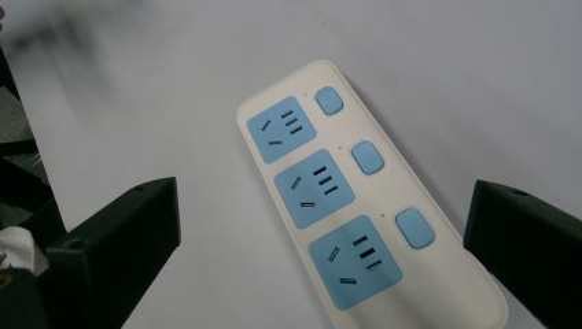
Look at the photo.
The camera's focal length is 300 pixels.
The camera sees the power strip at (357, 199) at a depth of 15.0 centimetres.
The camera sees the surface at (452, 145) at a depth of 17.5 centimetres.
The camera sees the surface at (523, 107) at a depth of 17.1 centimetres.
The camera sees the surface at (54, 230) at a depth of 36.3 centimetres.
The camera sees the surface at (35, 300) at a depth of 4.8 centimetres.
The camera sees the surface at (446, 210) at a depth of 16.5 centimetres.
